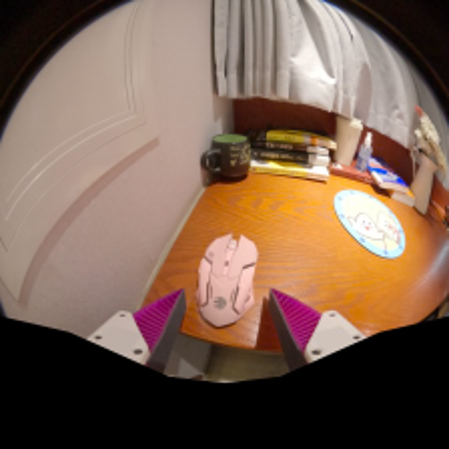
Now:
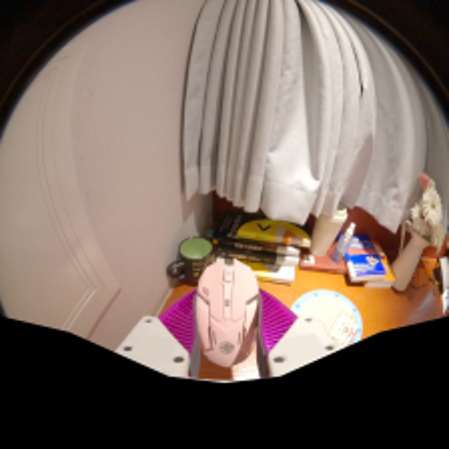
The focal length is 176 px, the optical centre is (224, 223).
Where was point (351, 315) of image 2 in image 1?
[389, 216]
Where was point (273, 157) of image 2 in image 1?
[295, 60]
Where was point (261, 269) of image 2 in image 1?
[295, 166]
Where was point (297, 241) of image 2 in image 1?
[324, 143]
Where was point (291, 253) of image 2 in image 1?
[321, 152]
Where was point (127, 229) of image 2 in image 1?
[174, 87]
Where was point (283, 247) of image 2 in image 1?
[313, 147]
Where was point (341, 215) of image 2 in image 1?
[358, 123]
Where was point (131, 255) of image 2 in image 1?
[173, 113]
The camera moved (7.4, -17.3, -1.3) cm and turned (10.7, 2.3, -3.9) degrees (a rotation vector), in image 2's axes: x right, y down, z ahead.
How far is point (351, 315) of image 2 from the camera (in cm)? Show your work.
In image 1: (389, 216)
Lens distortion: too large to triangulate
Estimated depth ~ 31.0 cm
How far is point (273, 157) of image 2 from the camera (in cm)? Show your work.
In image 1: (295, 60)
Lens distortion: too large to triangulate
Estimated depth ~ 29.5 cm
